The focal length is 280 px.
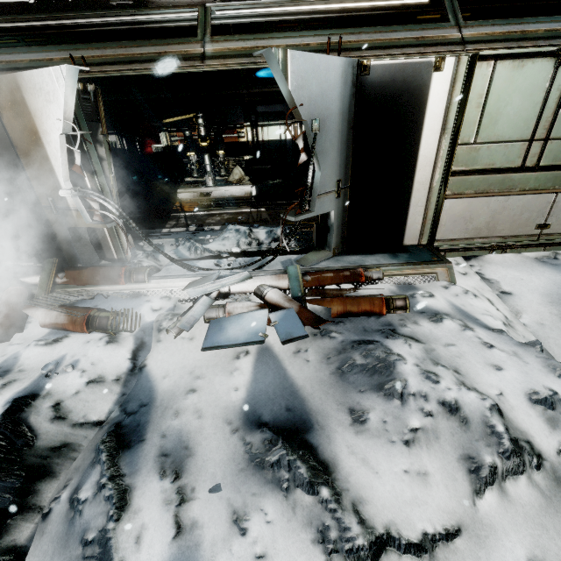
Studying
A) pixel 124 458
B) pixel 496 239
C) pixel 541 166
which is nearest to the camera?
pixel 124 458

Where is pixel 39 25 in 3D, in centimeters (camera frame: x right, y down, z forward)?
(-394, -417, 459)

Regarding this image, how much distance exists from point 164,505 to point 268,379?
1375mm

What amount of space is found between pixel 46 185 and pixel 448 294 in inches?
234

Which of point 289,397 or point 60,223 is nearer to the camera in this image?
point 289,397

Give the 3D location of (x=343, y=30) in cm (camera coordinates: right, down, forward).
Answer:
(89, -355, 398)

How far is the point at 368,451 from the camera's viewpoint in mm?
2160

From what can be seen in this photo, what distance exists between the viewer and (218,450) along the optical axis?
2389 mm

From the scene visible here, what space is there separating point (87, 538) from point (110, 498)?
244 millimetres

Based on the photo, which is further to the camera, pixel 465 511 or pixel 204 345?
pixel 204 345

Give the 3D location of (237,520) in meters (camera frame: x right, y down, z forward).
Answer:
(-0.29, 1.60, 1.88)

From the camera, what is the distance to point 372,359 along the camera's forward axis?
270 centimetres

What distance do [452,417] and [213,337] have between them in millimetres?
2516

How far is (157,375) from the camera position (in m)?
3.24

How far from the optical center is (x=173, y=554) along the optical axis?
1.75 m

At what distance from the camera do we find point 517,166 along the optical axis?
429 centimetres

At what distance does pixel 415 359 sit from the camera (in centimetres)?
257

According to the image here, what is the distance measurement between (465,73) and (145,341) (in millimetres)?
5603

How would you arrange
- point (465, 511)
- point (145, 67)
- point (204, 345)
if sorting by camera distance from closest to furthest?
point (465, 511) < point (204, 345) < point (145, 67)

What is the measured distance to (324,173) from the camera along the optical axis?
3951 mm

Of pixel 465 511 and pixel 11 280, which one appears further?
pixel 11 280

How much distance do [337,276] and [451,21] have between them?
396 cm

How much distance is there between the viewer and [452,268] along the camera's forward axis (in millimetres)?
4367
